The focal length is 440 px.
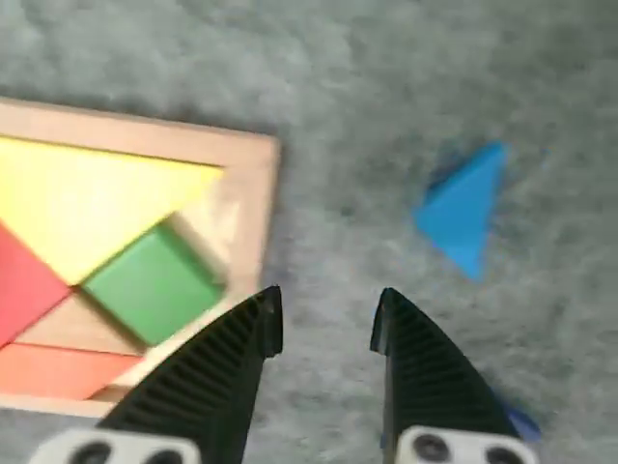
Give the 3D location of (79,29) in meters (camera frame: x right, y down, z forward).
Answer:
(-0.066, -0.058, 0.129)

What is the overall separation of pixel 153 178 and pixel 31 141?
3.7cm

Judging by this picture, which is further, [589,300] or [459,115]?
[589,300]

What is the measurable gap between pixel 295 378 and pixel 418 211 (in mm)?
86

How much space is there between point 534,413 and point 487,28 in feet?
0.498

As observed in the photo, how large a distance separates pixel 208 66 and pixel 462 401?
111 millimetres

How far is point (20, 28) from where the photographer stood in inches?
5.10

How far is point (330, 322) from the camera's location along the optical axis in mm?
169

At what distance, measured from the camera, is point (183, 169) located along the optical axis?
135 millimetres

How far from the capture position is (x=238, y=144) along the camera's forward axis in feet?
0.435

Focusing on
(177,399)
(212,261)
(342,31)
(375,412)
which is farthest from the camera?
(375,412)

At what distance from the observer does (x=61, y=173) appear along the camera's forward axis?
137mm

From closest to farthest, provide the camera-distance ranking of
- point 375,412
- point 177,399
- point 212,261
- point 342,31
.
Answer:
1. point 177,399
2. point 342,31
3. point 212,261
4. point 375,412

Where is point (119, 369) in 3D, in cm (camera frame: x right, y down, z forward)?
(-7.0, 5.4, 16.6)

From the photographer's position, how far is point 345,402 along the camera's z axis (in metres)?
0.184

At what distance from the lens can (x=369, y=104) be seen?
135mm

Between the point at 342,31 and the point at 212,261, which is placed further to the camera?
the point at 212,261

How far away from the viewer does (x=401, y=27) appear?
0.413ft

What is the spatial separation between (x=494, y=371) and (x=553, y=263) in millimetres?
51

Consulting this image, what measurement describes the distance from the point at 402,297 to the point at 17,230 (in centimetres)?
12.4

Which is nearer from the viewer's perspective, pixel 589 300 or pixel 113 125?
pixel 113 125

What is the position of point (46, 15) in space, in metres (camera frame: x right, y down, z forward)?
(-0.075, -0.061, 0.128)

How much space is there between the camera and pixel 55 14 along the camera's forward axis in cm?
12.8
